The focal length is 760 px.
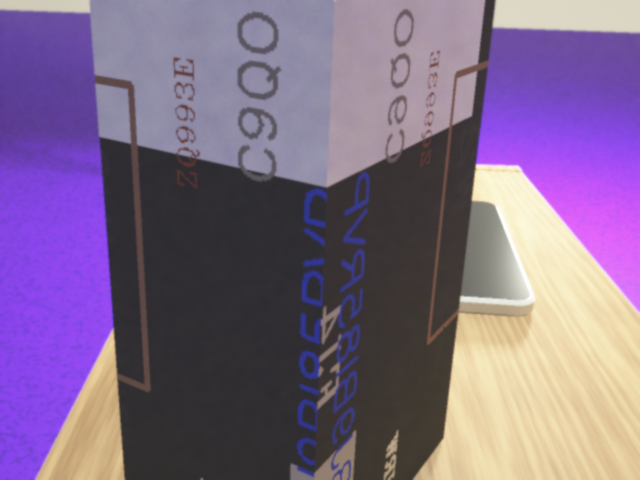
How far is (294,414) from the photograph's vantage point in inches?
6.71

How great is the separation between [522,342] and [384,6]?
0.209 m

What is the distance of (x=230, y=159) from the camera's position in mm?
157

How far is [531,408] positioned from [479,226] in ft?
0.542

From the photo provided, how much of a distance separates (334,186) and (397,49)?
3.4cm

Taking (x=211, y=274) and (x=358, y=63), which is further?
(x=211, y=274)

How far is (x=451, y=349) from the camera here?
0.800ft

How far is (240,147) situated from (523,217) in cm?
34.5

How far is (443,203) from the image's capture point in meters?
0.206

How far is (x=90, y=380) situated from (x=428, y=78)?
17.9 cm

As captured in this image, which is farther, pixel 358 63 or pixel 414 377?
pixel 414 377

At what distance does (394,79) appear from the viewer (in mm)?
162

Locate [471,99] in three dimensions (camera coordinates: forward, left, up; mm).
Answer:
(207, -41, 38)

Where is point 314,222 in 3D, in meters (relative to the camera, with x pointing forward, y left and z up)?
(0.151, 0.001, 0.003)

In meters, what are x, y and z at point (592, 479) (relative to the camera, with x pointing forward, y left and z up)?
(0.244, -0.087, -0.077)

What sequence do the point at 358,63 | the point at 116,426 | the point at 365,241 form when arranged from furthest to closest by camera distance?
the point at 116,426 > the point at 365,241 > the point at 358,63

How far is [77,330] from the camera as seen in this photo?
1.083 metres

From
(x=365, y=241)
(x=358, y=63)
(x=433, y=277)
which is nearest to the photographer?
(x=358, y=63)

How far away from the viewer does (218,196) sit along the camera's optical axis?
0.532ft

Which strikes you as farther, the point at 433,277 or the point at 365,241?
the point at 433,277

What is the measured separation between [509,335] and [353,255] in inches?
7.31

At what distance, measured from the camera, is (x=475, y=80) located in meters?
0.206

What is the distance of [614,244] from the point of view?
57.78 inches
